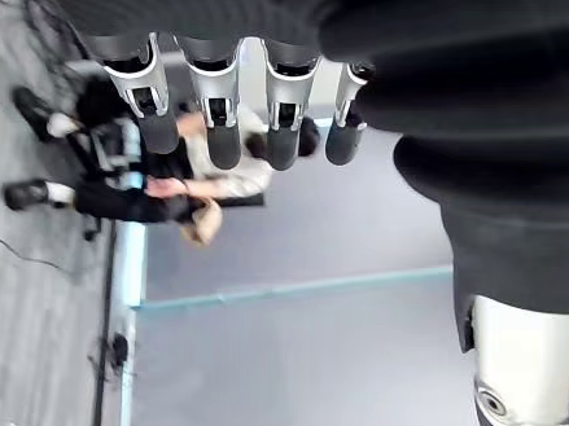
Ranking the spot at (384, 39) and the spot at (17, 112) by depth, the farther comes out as the spot at (17, 112).
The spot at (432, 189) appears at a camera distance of 9 cm.
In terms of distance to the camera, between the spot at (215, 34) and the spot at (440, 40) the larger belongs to the spot at (215, 34).
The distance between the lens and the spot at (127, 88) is 11 cm.
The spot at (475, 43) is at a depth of 6 cm.
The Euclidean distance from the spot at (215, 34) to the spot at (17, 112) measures 159 cm.
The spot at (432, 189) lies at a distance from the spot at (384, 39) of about 4 cm.
